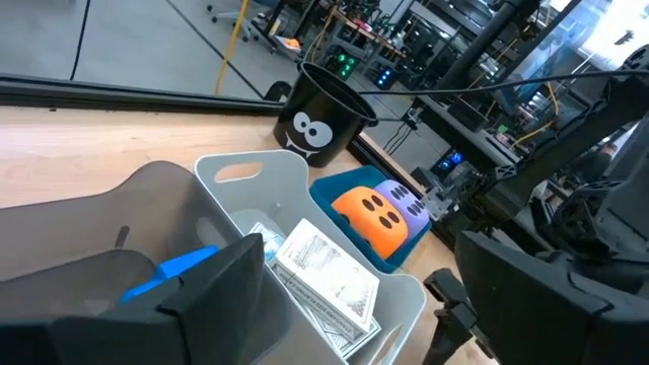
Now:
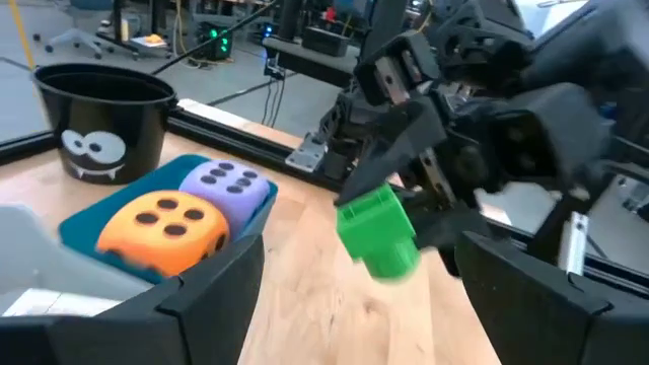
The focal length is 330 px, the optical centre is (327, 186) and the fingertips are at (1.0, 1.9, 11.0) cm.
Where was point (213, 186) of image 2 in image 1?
[398, 201]
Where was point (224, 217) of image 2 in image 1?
[407, 228]
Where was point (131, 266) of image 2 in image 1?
[353, 233]
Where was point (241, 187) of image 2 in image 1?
[416, 211]
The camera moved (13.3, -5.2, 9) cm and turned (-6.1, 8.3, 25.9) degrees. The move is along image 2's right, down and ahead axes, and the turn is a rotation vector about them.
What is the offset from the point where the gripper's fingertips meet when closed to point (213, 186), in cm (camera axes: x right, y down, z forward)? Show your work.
In image 1: (398, 201)
Lens distortion: small
With the camera's turn undone = (398, 201) rotated by (6.1, -8.3, -25.9) degrees = (343, 145)
Disparity in x = 343 − 213 = 130 px
Pixels from centre = 343 − 327 = 16 px
Depth = (focal length × move right − pixels from centre × move ahead) ÷ disparity = (330 × 13.3 − 16 × 9) ÷ 130 = (4389 − 144) ÷ 130 = 4245 ÷ 130 = 32.7 cm
Right of the camera = (x − centre x) × depth ÷ focal length = (213 − 327) × 32.7 ÷ 330 = -11.3 cm
Down from the camera = (y − centre y) × depth ÷ focal length = (186 − 186) × 32.7 ÷ 330 = 0.0 cm
Offset = (right, down, depth) − fingertips = (-11.3, 0.0, 32.7) − (1.0, 1.9, 11.0) = (-12.3, -1.9, 21.7) cm
Is that point where the fingertips would close? no
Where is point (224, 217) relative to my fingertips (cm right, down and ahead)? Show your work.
In image 1: (407, 228)
Lens distortion: small
With the camera's turn undone = (407, 228) rotated by (6.1, -8.3, -25.9) degrees = (361, 166)
Disparity in x = 361 − 224 = 137 px
Pixels from centre = 361 − 327 = 34 px
Depth = (focal length × move right − pixels from centre × move ahead) ÷ disparity = (330 × 13.3 − 34 × 9) ÷ 137 = (4389 − 306) ÷ 137 = 4083 ÷ 137 = 29.8 cm
Right of the camera = (x − centre x) × depth ÷ focal length = (224 − 327) × 29.8 ÷ 330 = -9.3 cm
Down from the camera = (y − centre y) × depth ÷ focal length = (217 − 186) × 29.8 ÷ 330 = 2.8 cm
Offset = (right, down, depth) − fingertips = (-9.3, 2.8, 29.8) − (1.0, 1.9, 11.0) = (-10.3, 0.9, 18.8) cm
Is that point where the fingertips would close? no
